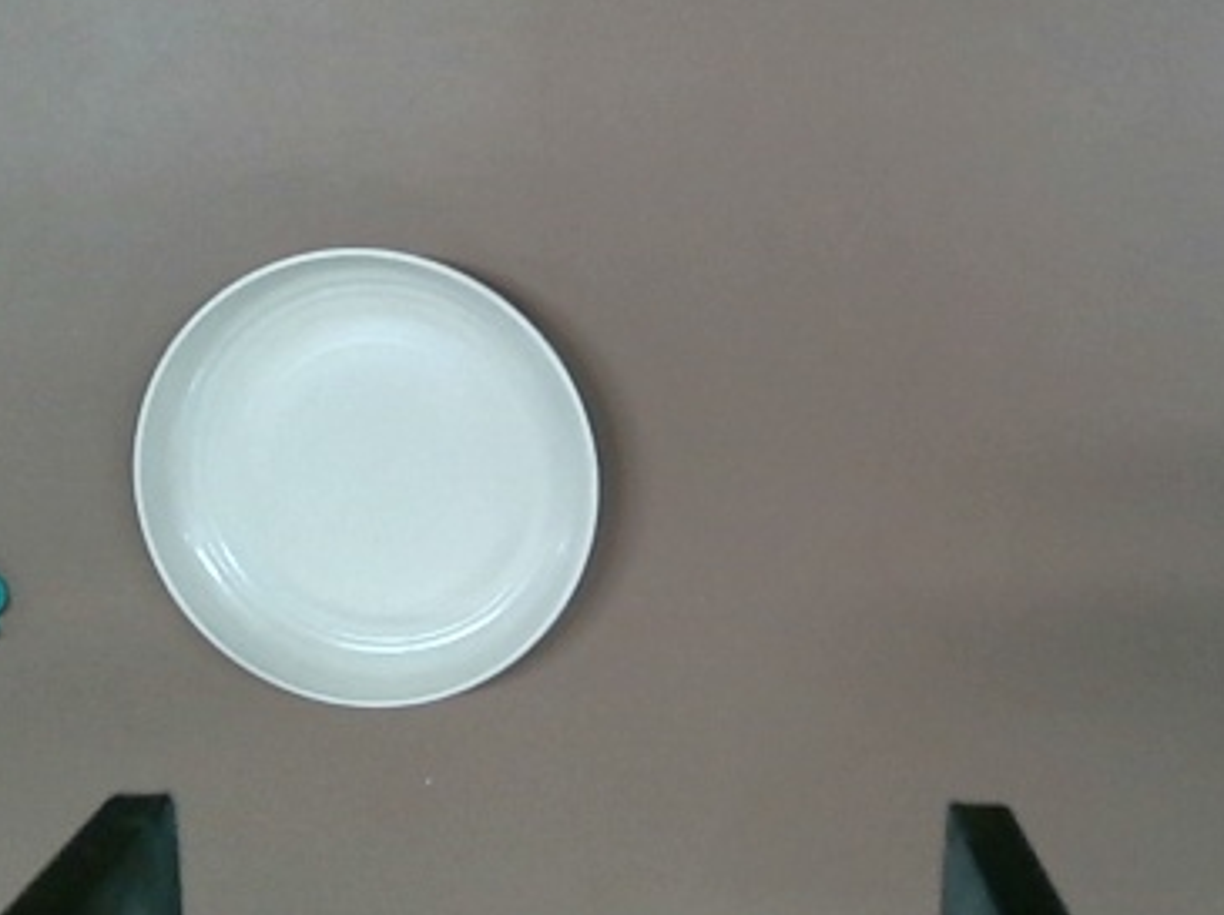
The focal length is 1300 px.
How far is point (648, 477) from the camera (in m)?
0.566
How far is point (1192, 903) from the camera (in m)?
0.580
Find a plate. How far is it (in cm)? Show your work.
Location: (363, 437)
Opposite edges: (135, 477), (595, 477)
Size in pixels = 595 - 135 = 460 px
True size ≈ 19.6 cm
Distance = focal length · true size / size in pixels = 1300 · 19.6 / 460 = 55.4 cm
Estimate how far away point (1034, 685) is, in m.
0.570
